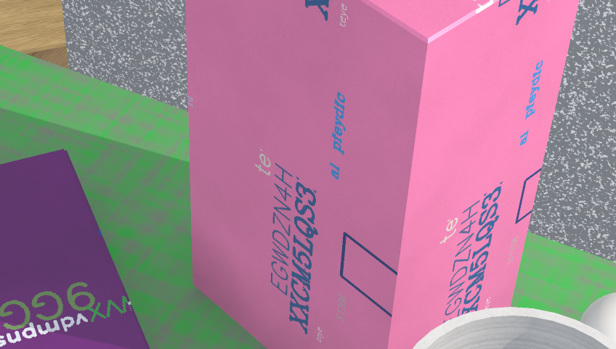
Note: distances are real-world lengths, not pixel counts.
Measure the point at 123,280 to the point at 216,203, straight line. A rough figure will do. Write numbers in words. six centimetres
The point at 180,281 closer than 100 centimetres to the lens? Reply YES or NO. YES
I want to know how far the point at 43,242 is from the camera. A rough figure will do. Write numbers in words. forty-seven centimetres
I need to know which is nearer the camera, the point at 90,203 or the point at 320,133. the point at 320,133
